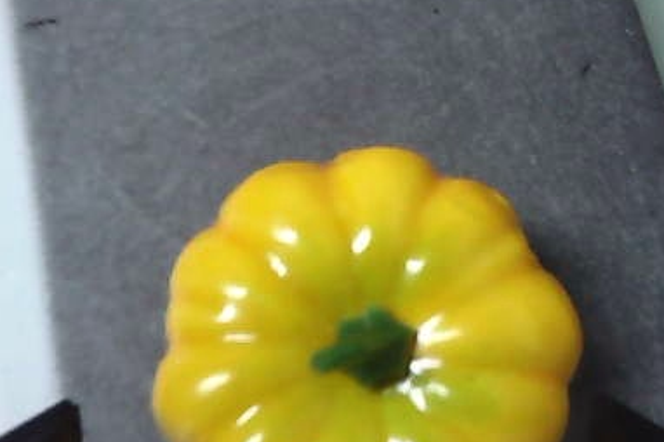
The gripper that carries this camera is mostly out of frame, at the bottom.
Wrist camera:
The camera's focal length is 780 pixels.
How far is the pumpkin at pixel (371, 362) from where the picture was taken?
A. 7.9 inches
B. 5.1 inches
B
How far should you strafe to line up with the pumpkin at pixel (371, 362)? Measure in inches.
0.2 inches right
